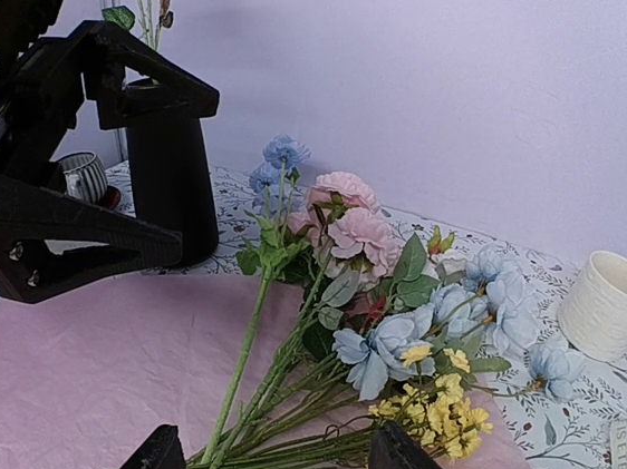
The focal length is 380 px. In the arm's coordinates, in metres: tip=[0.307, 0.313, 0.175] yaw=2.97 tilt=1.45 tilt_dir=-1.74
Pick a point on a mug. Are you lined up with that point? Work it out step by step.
Mug: pixel (594, 310)
Where the gripper would land if lowered vertically: below the image
Error right in the image ≈ 0.320 m
Error up in the image ≈ 0.152 m
Image right, in the arm's axes = (cos(yaw), sin(yaw)) = (cos(2.97), sin(2.97)) = (-0.985, 0.171)
Image up, in the arm's axes = (-sin(yaw), cos(yaw)) = (-0.171, -0.985)
Move = error right × image right + error up × image up = 0.320 × (-0.985, 0.171) + 0.152 × (-0.171, -0.985) = (-0.341, -0.095) m
New position = tip + move = (0.307, 0.313) + (-0.341, -0.095) = (-0.034, 0.218) m
Distance to move = √((-0.341)² + (-0.095)²) = 0.354 m
Lined up (within 0.02 m)? 0.354 ≥ 0.02, so no
